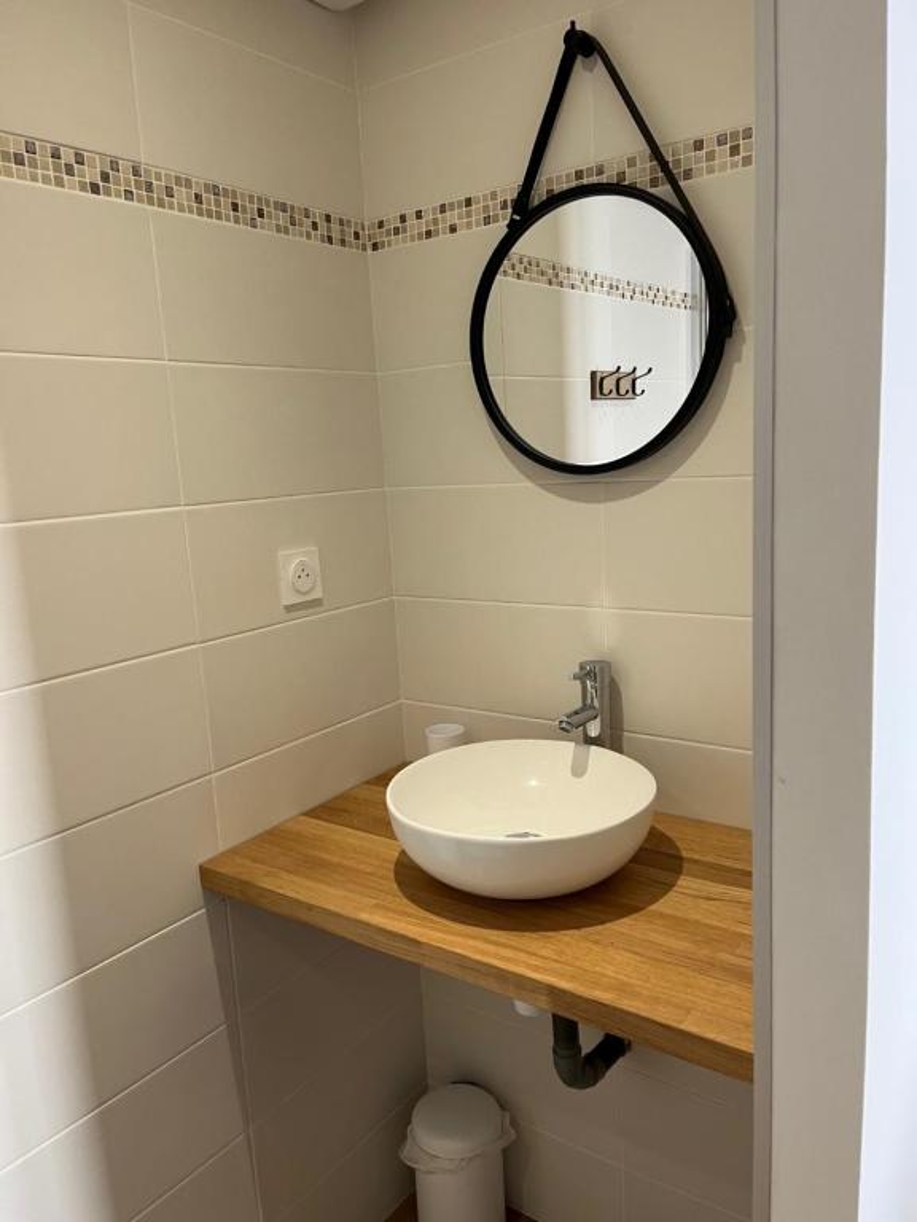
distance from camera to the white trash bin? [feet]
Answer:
7.3 ft.
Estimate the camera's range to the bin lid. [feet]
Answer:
7.4 ft.
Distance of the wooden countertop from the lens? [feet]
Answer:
5.5 ft.
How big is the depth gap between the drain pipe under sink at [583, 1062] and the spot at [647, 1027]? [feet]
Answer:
1.0 ft.
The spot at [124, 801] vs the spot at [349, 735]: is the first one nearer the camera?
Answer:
Yes.
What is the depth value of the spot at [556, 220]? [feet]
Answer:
6.5 ft.
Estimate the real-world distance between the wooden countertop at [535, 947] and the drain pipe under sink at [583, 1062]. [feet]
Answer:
1.0 ft.
